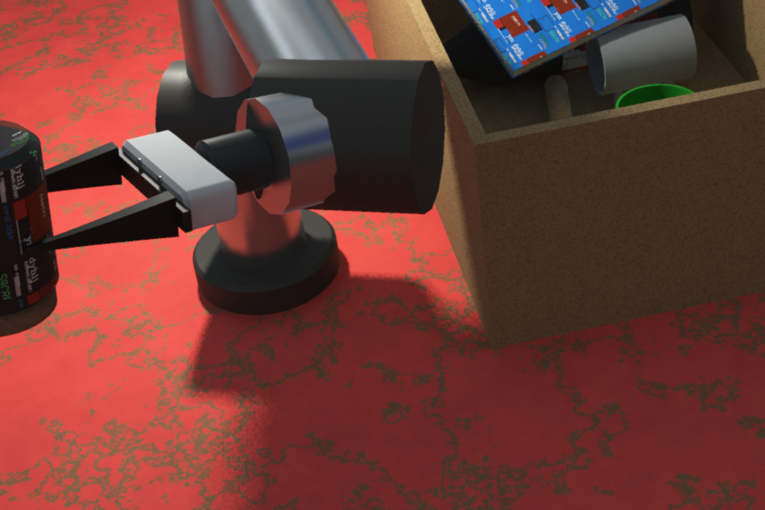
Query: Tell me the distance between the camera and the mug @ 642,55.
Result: Around 5.0 ft
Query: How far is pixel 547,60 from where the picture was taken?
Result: Around 5.0 ft
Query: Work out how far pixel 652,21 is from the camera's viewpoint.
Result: Around 5.1 ft
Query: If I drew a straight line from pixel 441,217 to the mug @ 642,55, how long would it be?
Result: Around 1.0 ft
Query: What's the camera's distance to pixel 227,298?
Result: Around 4.5 ft
